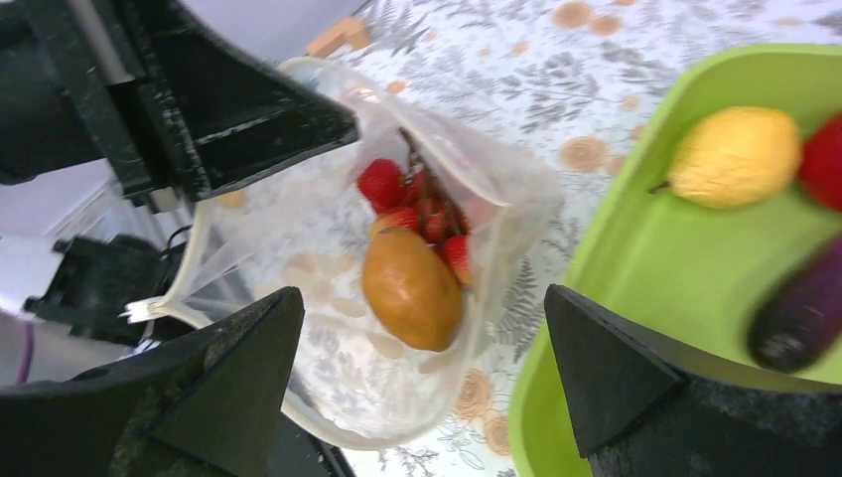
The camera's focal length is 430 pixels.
Keeping the gripper still, would the wrinkly yellow lemon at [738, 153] need to go left to be in line with it? Return a boolean.
true
To land on the purple eggplant, should the wrinkly yellow lemon move up or down on screen?
down
gripper goes 10cm forward, fingertips past the purple eggplant? Return a boolean.
true
In which horizontal direction in the image should the gripper be moved to increase its clearance from the purple eggplant?
left
Does the gripper undershoot the wrinkly yellow lemon with its fingertips when it advances 30cm in its pointing direction? Return a boolean.
false
